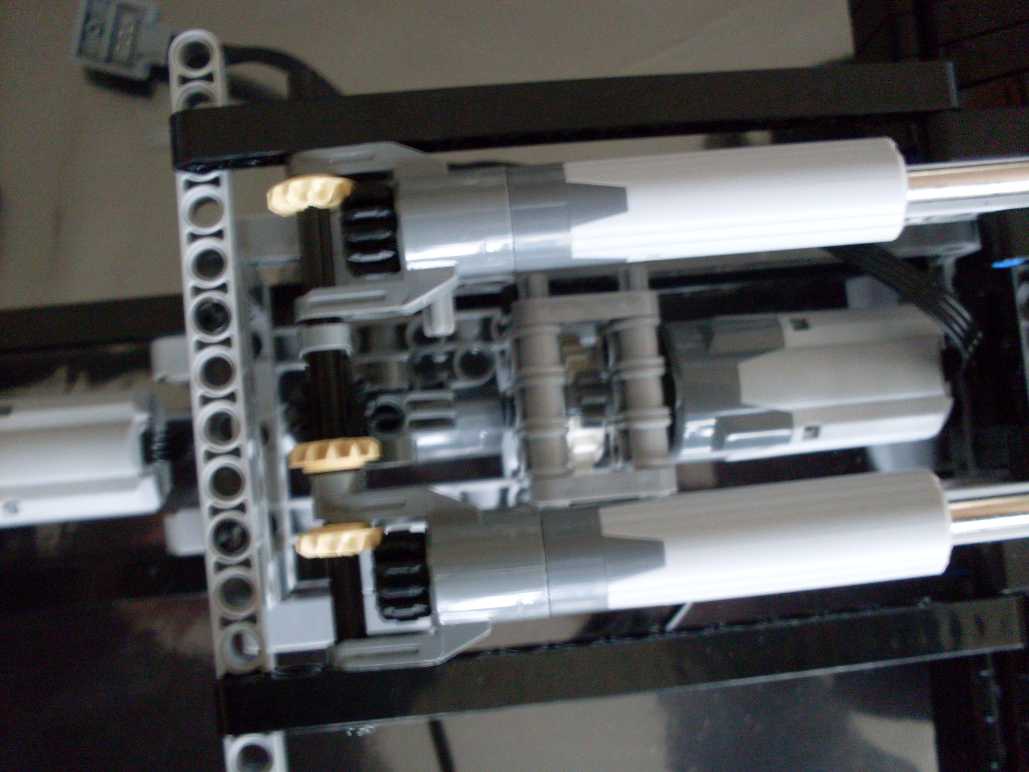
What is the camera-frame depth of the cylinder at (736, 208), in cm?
16.1
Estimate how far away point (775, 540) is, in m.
0.148
